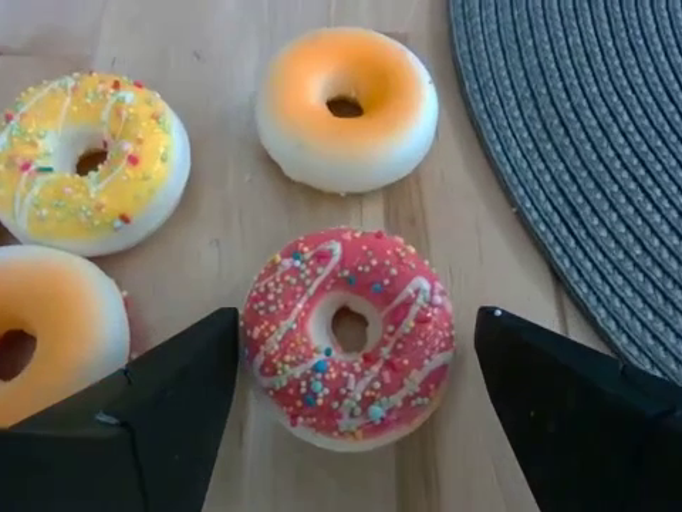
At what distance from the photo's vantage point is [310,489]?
0.101 metres

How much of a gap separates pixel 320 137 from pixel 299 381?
5.7 cm

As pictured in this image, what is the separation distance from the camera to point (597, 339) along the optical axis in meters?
0.116

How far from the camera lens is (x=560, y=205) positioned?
126mm

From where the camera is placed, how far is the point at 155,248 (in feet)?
0.385

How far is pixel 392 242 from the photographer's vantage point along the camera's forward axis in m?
0.104

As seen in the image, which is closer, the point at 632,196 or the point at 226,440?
the point at 226,440

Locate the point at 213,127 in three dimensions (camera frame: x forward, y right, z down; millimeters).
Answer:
(131, -37, -37)

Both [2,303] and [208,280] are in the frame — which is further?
[208,280]

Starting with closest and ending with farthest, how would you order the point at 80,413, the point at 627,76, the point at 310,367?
the point at 80,413
the point at 310,367
the point at 627,76

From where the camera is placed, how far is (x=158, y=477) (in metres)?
0.064

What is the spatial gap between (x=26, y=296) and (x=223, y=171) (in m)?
0.057

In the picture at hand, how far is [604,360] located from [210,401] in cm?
6.9

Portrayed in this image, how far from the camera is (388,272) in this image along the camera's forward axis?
101 millimetres

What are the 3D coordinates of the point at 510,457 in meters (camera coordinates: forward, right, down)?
(0.106, 0.038, 0.046)

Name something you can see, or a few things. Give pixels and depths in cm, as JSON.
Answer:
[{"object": "orange donut", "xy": [345, 105], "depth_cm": 12.7}, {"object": "pink sprinkled donut", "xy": [348, 334], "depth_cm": 10.4}]

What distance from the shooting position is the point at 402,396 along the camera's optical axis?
0.092m

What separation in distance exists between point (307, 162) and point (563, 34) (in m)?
0.098
